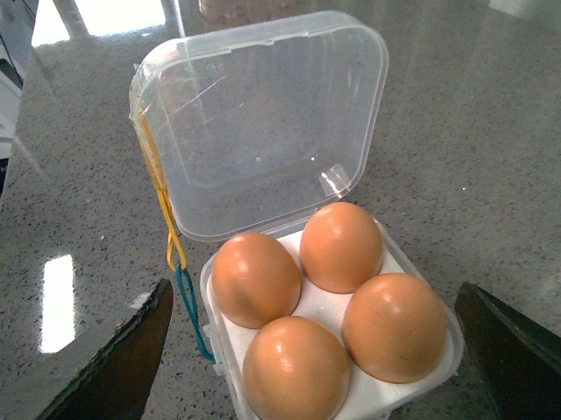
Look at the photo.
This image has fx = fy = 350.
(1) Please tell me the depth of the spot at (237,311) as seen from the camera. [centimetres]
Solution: About 15.4 cm from the camera.
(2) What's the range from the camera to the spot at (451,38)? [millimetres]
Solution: Its depth is about 487 mm.
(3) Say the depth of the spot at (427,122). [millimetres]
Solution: The spot at (427,122) sits about 339 mm away.
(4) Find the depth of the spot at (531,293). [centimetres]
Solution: The spot at (531,293) sits about 20.3 cm away.
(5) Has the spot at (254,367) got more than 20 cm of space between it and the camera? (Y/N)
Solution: N
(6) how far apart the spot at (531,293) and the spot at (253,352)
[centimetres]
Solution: ~17.3 cm
